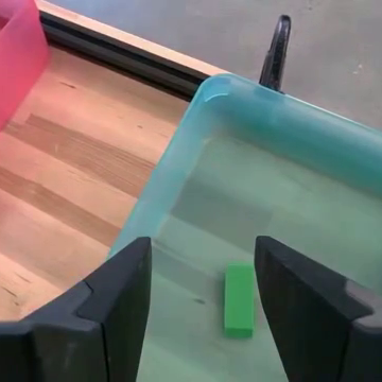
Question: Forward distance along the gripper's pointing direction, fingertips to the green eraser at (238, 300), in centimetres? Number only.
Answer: 10.6

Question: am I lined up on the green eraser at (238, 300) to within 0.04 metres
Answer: no

